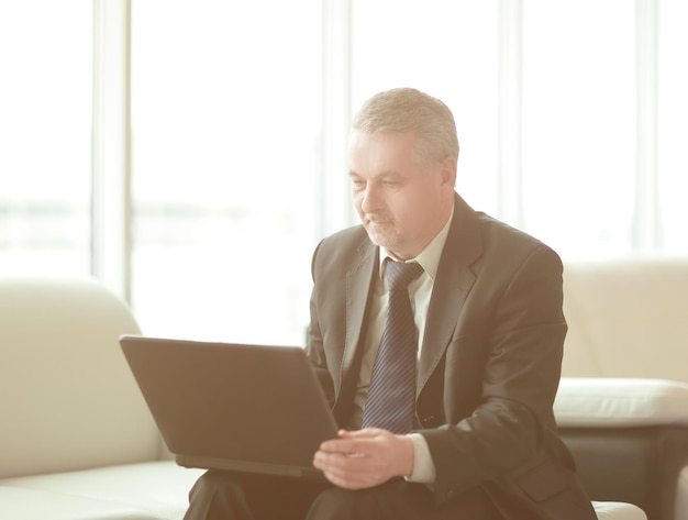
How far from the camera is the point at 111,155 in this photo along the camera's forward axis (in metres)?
3.58

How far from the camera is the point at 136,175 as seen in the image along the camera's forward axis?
3691mm

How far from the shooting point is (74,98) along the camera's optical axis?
351 cm

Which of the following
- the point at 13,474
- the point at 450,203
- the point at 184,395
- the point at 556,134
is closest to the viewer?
the point at 184,395

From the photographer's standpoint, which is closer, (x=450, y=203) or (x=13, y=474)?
(x=450, y=203)

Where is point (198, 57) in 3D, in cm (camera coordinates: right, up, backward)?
(-53, 74, -392)

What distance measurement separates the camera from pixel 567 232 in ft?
16.9

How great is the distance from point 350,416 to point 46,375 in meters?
0.92

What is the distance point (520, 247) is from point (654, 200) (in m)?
3.49

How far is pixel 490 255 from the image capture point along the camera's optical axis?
6.86 ft

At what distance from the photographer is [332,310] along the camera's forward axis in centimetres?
227

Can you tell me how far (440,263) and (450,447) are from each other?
1.37ft

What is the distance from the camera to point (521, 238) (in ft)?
6.92

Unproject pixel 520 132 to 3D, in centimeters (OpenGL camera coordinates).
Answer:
(82, 59, -499)

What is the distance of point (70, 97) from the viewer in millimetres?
3502

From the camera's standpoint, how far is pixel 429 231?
85.1 inches

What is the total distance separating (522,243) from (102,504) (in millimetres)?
1055

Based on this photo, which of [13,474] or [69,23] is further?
[69,23]

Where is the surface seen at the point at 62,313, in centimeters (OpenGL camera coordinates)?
(-74, -14, -283)

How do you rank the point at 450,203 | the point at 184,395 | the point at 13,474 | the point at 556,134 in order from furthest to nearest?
the point at 556,134
the point at 13,474
the point at 450,203
the point at 184,395

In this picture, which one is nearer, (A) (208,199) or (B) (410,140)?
(B) (410,140)

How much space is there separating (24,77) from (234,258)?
41.3 inches

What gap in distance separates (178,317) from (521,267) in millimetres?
2064
